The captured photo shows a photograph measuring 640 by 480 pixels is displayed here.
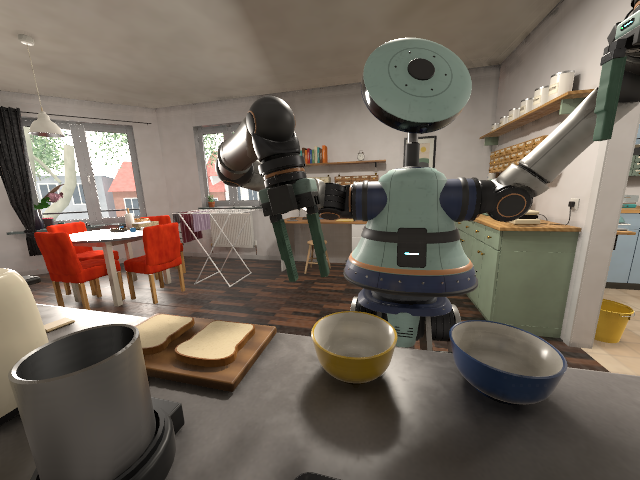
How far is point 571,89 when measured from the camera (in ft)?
6.061

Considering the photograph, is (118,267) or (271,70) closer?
(118,267)

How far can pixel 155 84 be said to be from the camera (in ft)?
11.200

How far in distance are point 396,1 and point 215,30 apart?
1.599 m

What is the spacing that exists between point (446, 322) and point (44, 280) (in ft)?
17.277

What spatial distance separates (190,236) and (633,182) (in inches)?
218.80

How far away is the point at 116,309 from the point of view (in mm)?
2674

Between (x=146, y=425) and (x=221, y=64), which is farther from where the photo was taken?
(x=221, y=64)

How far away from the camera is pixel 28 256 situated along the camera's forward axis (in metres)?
3.866

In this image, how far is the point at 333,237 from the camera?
4069 mm

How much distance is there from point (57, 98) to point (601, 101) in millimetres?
5827

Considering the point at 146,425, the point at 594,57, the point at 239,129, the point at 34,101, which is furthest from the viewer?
the point at 34,101

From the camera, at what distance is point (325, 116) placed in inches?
146.81

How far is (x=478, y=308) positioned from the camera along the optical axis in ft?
8.044

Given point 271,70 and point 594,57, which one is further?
point 271,70

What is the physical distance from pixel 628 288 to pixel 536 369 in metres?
4.020

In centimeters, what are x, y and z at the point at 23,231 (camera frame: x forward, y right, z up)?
(372.9, -440.0, 12.6)

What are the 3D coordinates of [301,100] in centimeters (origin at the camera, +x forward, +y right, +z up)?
(376.6, -27.7, 209.1)

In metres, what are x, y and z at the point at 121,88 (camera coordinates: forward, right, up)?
(3.513, -2.775, 2.118)

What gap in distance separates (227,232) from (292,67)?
271.6cm

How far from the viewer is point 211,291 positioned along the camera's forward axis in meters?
3.089

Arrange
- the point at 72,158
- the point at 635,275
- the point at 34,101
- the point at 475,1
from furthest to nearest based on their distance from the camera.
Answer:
1. the point at 72,158
2. the point at 34,101
3. the point at 635,275
4. the point at 475,1

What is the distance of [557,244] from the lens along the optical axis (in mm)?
1855
